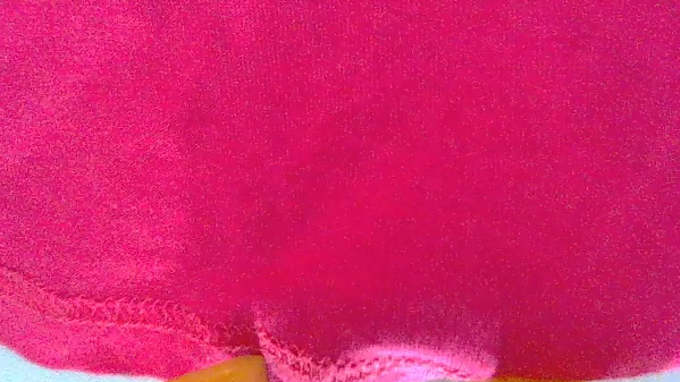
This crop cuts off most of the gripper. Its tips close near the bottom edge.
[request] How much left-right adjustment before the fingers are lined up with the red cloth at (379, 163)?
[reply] 0.1 in to the right
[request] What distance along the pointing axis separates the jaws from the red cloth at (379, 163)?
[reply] 0.4 in
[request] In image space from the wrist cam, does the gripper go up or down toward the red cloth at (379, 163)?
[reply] Up
